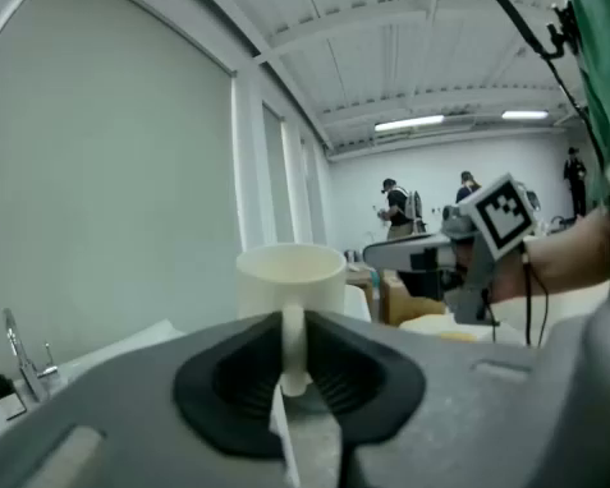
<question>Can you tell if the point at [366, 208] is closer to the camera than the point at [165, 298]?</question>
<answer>Nope.</answer>
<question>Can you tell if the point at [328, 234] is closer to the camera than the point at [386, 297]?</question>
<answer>Nope.</answer>
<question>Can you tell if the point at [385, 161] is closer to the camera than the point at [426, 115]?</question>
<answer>Nope.</answer>
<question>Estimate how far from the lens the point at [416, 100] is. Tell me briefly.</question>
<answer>Close to 8 ft.</answer>
